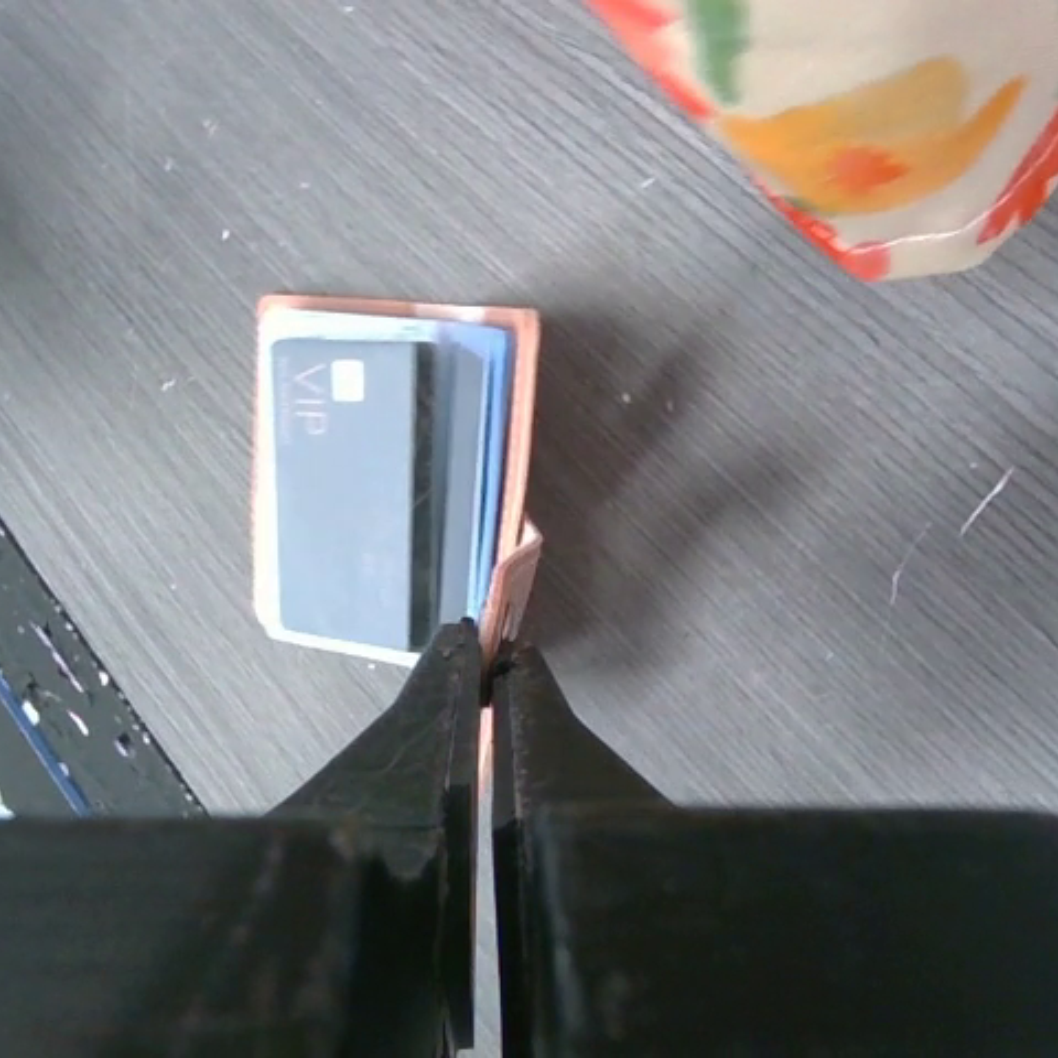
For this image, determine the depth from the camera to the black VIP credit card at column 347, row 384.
10.3in

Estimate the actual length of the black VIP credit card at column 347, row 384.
3.3in

